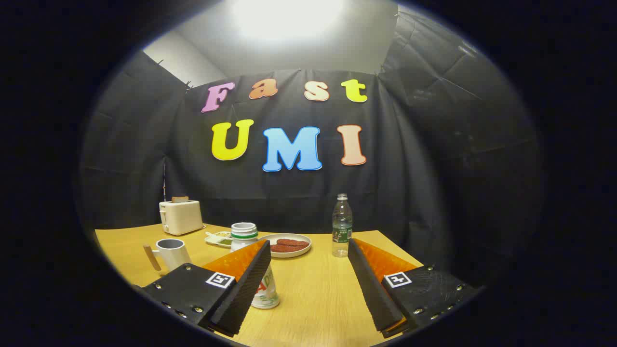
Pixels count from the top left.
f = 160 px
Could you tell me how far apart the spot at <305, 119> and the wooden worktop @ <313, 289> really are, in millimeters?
993

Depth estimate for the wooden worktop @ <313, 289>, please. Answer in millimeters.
263

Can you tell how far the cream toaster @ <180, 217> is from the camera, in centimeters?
55.4

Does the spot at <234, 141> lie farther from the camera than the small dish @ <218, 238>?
Yep

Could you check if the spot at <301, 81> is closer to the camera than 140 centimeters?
Yep

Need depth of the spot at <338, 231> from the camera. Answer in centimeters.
42.2

